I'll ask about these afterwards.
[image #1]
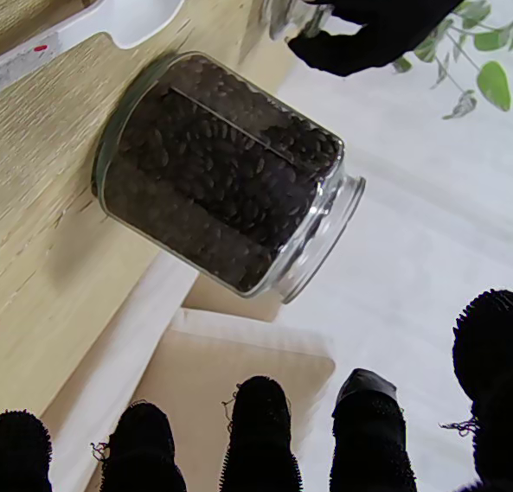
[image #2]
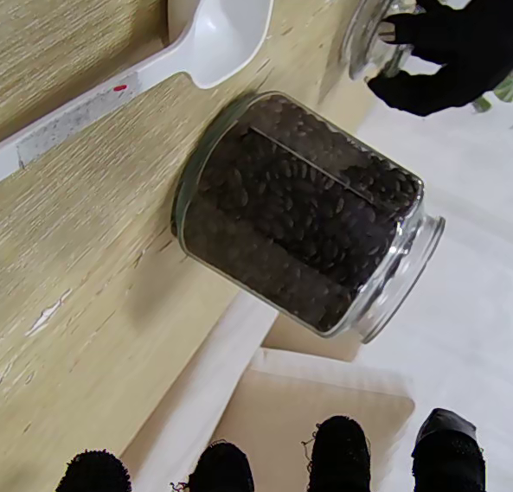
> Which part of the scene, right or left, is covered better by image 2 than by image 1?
left
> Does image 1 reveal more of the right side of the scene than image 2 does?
yes
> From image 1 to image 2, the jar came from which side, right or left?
left
